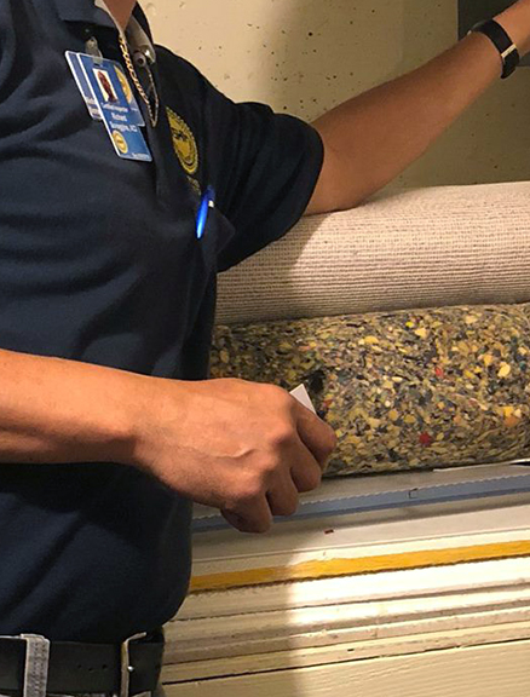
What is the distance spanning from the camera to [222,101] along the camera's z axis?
1.32 m

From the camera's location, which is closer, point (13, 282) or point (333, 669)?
point (13, 282)

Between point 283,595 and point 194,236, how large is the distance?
32 centimetres

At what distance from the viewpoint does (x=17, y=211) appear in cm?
89

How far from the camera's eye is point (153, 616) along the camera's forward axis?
0.99 meters

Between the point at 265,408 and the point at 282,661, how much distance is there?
1.03 feet

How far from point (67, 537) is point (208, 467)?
0.11 m

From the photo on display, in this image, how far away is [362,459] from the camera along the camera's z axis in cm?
127

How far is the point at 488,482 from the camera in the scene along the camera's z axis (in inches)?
50.6

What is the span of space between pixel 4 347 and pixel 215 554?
37 centimetres

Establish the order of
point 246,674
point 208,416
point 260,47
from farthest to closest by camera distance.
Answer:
point 260,47 > point 246,674 > point 208,416

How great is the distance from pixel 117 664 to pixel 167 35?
3.44 ft

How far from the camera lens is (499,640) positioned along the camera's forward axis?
119 cm

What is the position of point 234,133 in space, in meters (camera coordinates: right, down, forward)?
(-0.03, -0.20, 1.32)

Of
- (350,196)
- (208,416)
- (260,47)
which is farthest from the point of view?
(260,47)

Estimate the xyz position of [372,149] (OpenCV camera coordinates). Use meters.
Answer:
(0.11, -0.20, 1.45)

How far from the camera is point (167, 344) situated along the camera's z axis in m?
1.02

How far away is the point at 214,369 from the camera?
128cm

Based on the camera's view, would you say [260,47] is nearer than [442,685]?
No

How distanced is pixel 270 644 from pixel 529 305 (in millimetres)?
454

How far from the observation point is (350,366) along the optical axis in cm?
128

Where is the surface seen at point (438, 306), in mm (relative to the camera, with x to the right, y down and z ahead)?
(174, -41, 1391)

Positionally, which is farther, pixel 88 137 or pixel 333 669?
pixel 333 669
